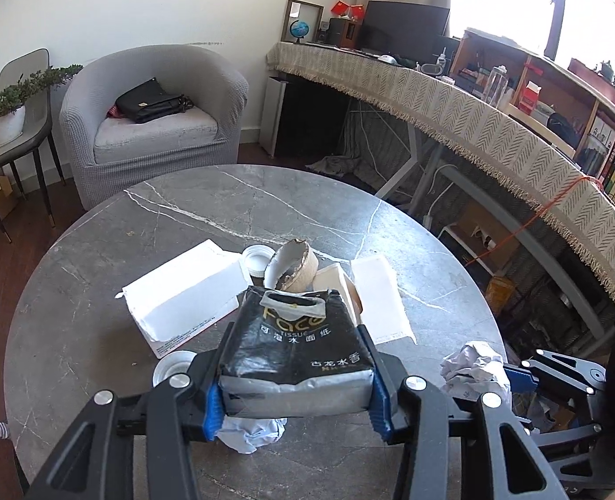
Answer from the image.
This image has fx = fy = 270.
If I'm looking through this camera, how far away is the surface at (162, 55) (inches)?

around 36.4 inches

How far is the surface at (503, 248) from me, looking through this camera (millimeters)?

around 895 millimeters

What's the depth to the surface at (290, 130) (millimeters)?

around 1461 millimeters

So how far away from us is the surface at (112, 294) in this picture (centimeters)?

around 17.9 centimeters

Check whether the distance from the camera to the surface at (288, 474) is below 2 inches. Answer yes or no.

no

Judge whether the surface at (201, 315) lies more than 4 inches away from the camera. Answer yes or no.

yes

